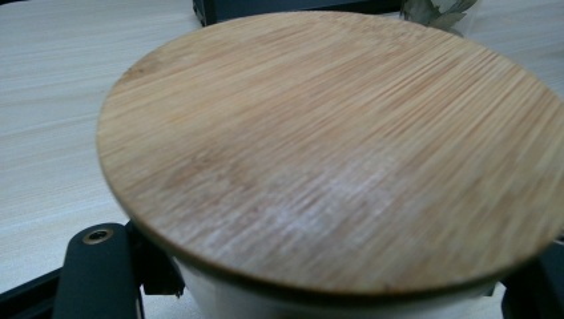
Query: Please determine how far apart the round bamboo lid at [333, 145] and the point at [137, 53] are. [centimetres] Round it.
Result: 29 cm
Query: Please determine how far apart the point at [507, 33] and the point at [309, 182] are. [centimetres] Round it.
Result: 38 cm
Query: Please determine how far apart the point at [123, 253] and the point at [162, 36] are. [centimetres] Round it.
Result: 30 cm
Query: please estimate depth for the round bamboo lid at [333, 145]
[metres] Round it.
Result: 0.05 m
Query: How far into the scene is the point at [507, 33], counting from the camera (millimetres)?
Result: 305 mm
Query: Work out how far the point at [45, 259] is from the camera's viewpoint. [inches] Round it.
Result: 5 in
